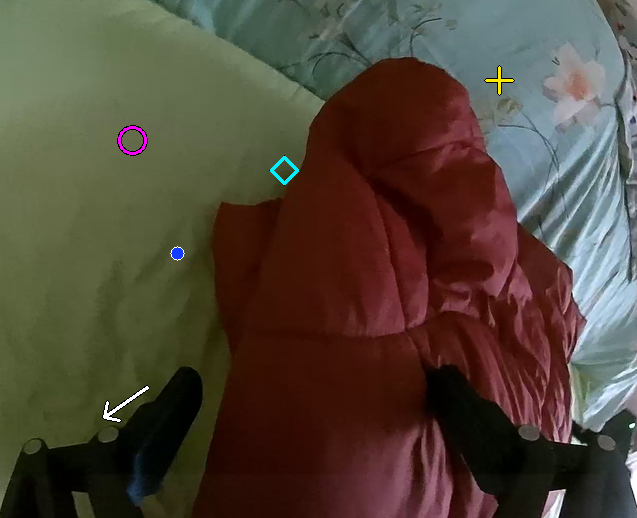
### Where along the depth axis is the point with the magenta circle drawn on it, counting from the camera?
6.6 inches

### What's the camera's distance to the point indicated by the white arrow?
4.2 inches

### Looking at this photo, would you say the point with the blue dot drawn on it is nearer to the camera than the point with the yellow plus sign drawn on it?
Yes

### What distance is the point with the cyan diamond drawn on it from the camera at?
9.3 inches

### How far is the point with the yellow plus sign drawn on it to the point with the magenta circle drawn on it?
12.5 inches

